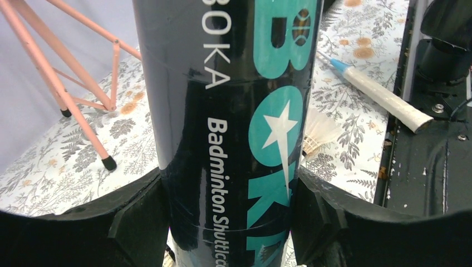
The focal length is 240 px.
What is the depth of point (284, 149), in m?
0.09
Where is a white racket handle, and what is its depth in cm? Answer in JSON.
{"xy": [410, 116], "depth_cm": 34.9}
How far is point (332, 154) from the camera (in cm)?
36.6
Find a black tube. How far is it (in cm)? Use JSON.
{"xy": [228, 49], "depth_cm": 6.5}
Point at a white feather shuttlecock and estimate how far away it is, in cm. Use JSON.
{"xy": [323, 130], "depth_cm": 39.6}
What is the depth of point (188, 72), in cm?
7.0
